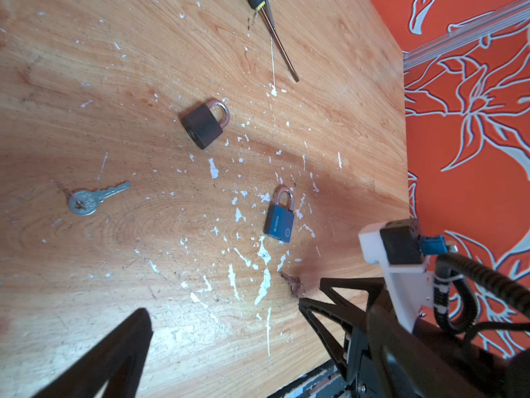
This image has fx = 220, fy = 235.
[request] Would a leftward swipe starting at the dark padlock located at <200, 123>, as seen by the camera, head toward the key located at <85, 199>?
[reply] yes
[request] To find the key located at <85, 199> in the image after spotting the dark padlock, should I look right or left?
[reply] left
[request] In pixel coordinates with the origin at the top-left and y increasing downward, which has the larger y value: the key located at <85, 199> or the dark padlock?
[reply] the key
